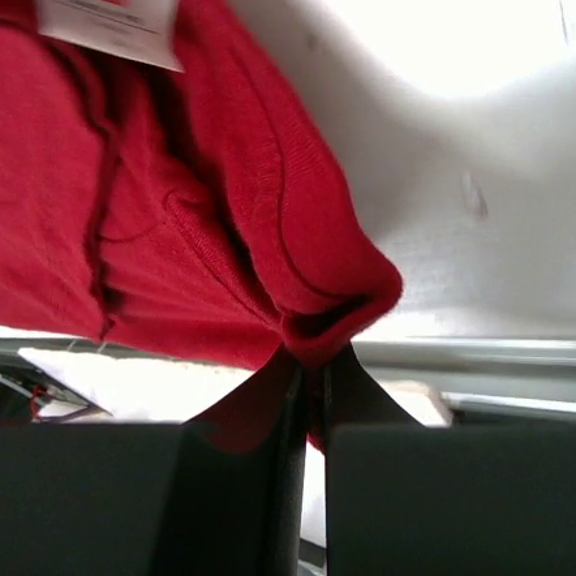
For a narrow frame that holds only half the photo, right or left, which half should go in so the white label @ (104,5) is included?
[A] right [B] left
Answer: B
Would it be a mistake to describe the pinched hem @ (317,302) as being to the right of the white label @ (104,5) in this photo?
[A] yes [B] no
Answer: B
